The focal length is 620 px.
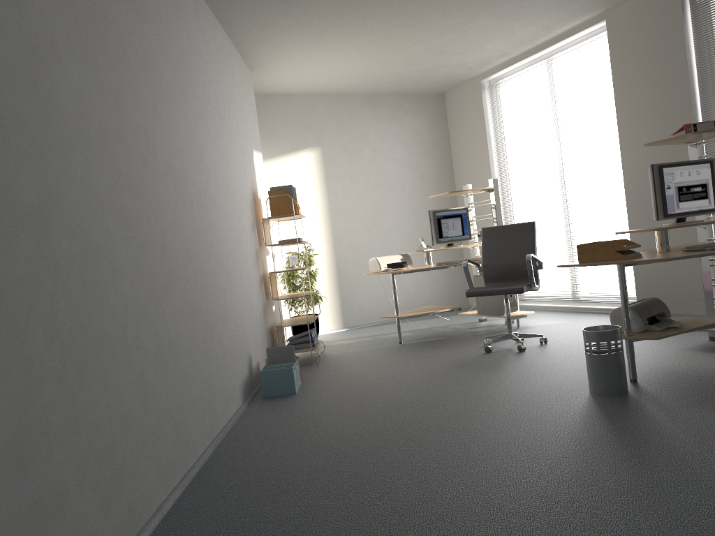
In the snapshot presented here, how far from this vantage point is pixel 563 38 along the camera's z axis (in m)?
6.58

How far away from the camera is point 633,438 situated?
2759 millimetres

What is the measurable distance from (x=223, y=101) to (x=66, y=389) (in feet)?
11.2

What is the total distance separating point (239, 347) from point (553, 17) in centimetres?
437

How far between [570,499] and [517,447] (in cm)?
61

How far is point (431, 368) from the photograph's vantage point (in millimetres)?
4805

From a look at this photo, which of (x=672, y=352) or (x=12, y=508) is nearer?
(x=12, y=508)

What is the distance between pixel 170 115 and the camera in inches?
135

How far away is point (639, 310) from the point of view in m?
3.76

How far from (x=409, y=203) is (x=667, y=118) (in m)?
3.46

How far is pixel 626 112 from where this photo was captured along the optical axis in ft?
19.6

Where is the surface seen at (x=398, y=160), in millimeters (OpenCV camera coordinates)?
(544, -1436, 8241)

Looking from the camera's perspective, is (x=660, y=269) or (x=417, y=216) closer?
(x=660, y=269)

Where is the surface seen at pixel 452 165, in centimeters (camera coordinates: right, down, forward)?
(133, -143, 862)

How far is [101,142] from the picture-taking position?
244cm

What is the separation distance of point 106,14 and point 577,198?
218 inches

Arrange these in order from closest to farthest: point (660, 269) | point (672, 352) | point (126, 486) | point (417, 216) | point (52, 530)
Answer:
point (52, 530), point (126, 486), point (672, 352), point (660, 269), point (417, 216)

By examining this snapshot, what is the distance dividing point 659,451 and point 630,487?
395 mm

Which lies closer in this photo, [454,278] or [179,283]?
[179,283]

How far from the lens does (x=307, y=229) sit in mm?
7649

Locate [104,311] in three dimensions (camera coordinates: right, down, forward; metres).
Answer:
(-0.93, 0.16, 2.28)

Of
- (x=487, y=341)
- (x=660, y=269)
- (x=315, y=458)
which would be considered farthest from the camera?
(x=660, y=269)

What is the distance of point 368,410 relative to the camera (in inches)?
149
